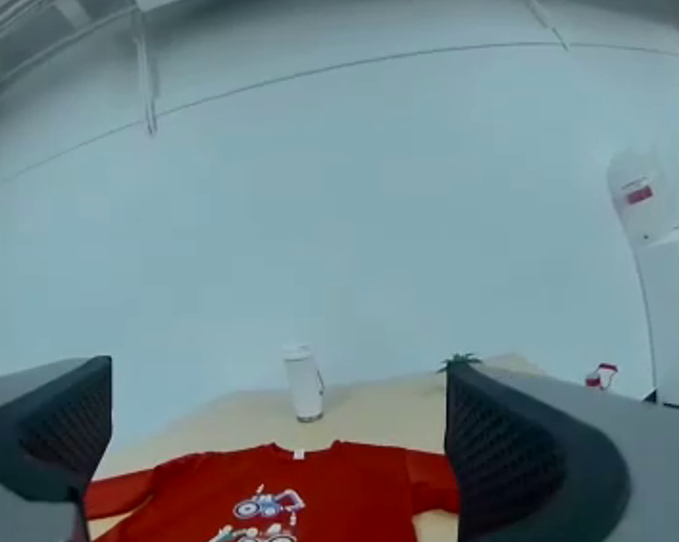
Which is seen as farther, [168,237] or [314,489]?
[168,237]

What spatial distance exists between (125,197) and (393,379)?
1376mm

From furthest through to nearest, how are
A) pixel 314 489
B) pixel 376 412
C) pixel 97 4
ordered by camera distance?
pixel 97 4
pixel 376 412
pixel 314 489

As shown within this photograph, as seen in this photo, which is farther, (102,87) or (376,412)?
(102,87)

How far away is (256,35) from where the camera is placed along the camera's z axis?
125.5 centimetres

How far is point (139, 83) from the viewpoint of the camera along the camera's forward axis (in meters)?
1.163

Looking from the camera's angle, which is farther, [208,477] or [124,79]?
[124,79]

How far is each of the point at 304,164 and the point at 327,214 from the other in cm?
24.8

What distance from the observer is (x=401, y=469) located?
42.0 cm

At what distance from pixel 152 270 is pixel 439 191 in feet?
4.228

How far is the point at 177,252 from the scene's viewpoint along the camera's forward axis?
1.110 metres

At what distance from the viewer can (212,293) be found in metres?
1.109

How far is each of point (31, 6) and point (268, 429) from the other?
257.5cm

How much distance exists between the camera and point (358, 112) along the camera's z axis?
4.064 feet

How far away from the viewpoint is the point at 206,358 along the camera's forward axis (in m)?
1.083

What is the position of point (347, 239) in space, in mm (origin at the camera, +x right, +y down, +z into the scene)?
(33, -125, 1173)

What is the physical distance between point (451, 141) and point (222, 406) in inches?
55.94

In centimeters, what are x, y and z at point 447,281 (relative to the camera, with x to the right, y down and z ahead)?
(43.2, 4.8, 119.0)

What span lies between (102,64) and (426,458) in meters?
2.390

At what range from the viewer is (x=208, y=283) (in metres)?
1.111

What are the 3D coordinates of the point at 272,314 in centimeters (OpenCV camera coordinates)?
(-25.7, 17.4, 112.2)

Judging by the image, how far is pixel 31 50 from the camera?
101.5 cm

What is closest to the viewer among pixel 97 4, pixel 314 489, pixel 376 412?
pixel 314 489
